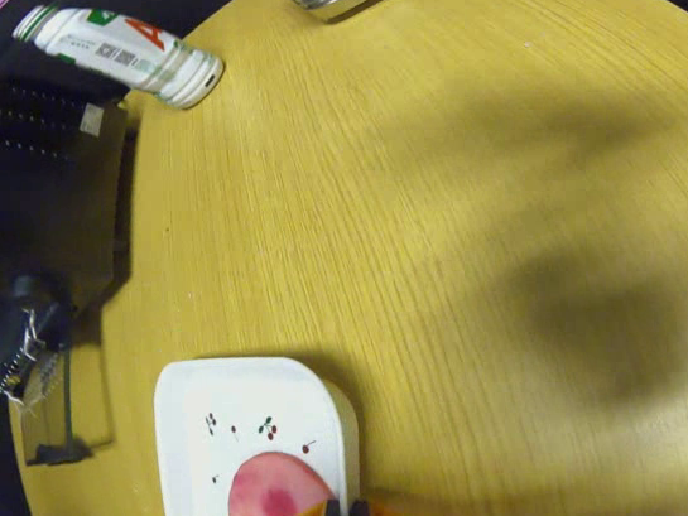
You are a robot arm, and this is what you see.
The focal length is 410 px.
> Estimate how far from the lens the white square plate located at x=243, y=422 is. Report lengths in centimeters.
About 18.9 cm from the camera.
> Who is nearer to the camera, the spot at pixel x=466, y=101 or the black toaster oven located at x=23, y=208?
The spot at pixel x=466, y=101 is nearer the lens.
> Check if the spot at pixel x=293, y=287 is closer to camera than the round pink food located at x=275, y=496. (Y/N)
N.
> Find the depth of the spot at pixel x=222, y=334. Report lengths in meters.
The spot at pixel x=222, y=334 sits about 0.221 m away.
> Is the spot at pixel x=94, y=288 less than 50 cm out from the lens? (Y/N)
Y.
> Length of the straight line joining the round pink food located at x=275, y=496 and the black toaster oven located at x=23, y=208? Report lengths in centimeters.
28.5 cm
